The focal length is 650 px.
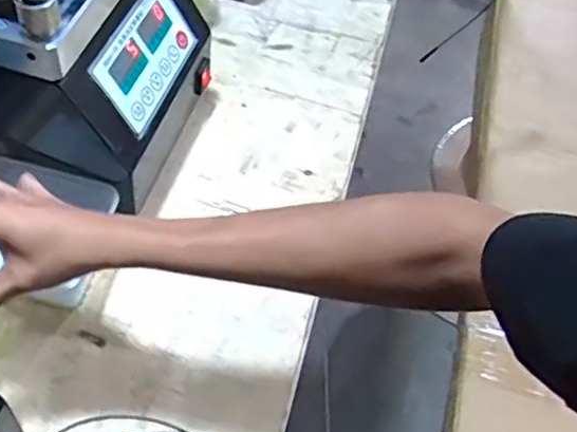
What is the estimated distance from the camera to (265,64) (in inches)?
32.99

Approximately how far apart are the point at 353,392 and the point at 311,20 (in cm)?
80.9

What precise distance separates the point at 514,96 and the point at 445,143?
1.484 ft

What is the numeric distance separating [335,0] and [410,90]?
103.8cm

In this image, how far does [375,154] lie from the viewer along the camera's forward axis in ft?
6.20

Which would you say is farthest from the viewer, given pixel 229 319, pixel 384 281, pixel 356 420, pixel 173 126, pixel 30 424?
pixel 356 420

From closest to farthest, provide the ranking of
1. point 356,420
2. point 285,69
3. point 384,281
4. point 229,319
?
1. point 384,281
2. point 229,319
3. point 285,69
4. point 356,420

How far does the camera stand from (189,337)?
24.54 inches

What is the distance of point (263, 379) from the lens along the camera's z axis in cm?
61.2

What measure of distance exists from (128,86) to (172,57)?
7.7 centimetres

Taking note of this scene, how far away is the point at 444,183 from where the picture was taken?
1.41m

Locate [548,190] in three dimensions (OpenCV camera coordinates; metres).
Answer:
(0.368, -0.043, 1.018)

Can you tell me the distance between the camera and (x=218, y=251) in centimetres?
46.5

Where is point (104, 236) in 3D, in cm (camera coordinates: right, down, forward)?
(-13.5, 1.5, 46.7)

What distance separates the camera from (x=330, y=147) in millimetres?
781

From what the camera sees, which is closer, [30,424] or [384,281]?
[384,281]

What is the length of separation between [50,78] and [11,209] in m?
0.12

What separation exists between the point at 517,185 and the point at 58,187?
0.68 meters

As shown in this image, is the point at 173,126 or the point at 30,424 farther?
the point at 173,126

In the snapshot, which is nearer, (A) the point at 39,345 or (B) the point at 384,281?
(B) the point at 384,281

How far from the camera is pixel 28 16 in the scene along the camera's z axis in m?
0.47

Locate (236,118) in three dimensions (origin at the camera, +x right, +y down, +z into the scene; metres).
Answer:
(-0.064, -0.118, 0.784)

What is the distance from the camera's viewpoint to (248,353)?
2.051 ft
